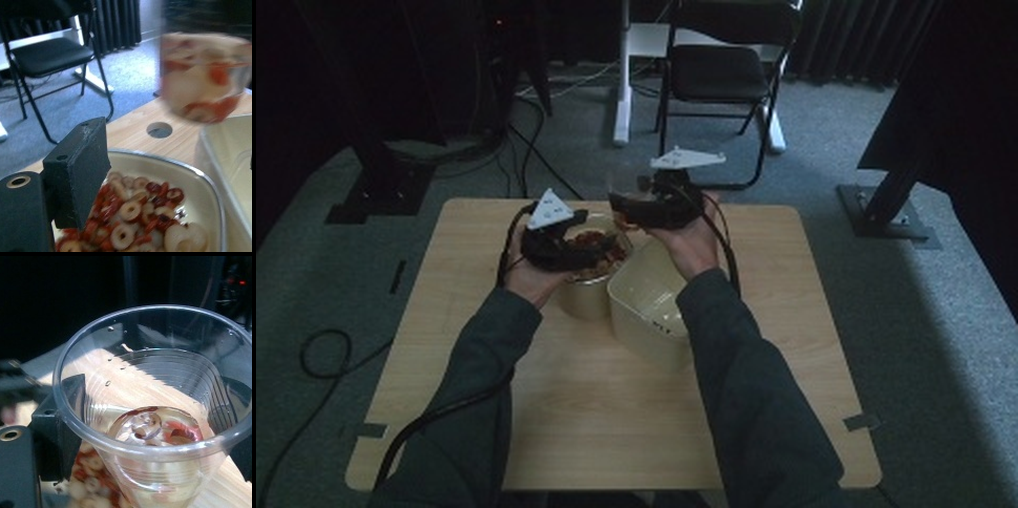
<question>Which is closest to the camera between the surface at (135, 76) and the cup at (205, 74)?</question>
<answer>The cup at (205, 74)</answer>
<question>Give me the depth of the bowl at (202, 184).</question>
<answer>~179 mm</answer>
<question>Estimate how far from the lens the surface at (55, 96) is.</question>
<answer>~1764 mm</answer>
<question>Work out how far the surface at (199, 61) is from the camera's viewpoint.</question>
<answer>~96 mm</answer>
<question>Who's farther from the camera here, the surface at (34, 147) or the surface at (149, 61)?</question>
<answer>The surface at (149, 61)</answer>
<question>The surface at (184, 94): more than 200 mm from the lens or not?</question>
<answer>No</answer>
